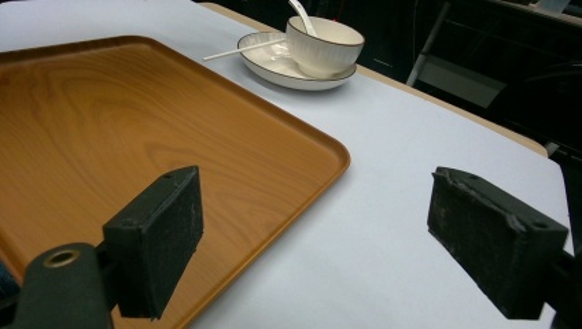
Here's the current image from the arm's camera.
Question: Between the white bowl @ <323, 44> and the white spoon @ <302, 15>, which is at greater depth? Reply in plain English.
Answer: In this photo, of the white bowl @ <323, 44> and the white spoon @ <302, 15>, the more distant one is the white spoon.

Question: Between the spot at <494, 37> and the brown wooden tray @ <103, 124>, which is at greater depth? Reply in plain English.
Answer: In this photo, of the spot at <494, 37> and the brown wooden tray @ <103, 124>, the more distant one is the spot at <494, 37>.

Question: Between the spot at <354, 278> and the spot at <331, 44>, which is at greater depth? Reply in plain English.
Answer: In this photo, of the spot at <354, 278> and the spot at <331, 44>, the more distant one is the spot at <331, 44>.

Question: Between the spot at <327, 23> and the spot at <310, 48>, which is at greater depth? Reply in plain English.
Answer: In this photo, of the spot at <327, 23> and the spot at <310, 48>, the more distant one is the spot at <327, 23>.

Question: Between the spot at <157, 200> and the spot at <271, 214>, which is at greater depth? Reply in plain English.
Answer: In this photo, of the spot at <157, 200> and the spot at <271, 214>, the more distant one is the spot at <271, 214>.

